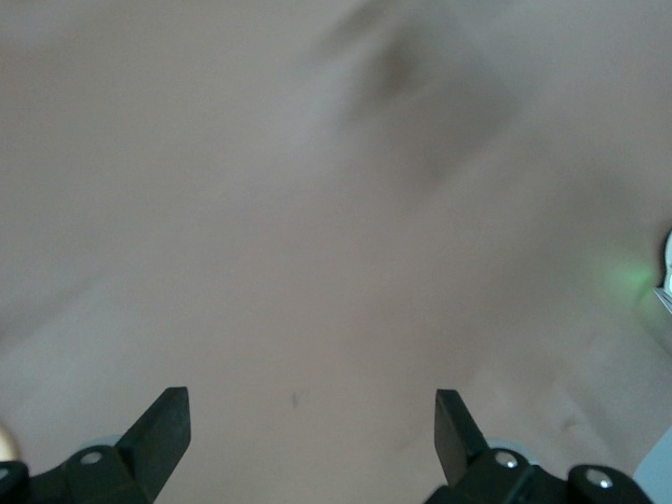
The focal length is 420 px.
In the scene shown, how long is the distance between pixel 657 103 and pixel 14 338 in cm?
104.9

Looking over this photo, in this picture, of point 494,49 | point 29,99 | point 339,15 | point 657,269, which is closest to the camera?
point 29,99

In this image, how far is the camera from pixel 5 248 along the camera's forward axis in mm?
527

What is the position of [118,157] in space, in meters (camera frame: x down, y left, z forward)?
(-0.126, 0.289, 0.555)

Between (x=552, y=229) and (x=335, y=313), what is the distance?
38.1 centimetres

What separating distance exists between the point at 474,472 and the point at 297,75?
0.594m

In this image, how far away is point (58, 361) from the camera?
0.536 m

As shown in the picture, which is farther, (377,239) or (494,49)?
(494,49)

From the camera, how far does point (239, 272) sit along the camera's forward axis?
58.2 centimetres

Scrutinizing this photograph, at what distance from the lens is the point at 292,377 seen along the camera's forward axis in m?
0.593

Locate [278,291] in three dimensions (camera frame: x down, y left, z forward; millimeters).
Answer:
(57, 81, 592)

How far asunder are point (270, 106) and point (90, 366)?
42.6cm

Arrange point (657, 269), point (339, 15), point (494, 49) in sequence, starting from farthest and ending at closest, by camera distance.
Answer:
point (657, 269)
point (494, 49)
point (339, 15)

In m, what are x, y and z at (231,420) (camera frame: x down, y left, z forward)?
(0.234, 0.144, 0.576)

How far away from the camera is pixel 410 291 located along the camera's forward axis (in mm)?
628

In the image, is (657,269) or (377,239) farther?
(657,269)

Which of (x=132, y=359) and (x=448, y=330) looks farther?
(x=448, y=330)

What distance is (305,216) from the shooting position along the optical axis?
0.601 metres

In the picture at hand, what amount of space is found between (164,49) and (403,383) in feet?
1.910

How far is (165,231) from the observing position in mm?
565

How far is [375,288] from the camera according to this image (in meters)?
0.618

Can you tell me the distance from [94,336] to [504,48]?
73.9cm

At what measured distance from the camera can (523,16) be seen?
0.672m
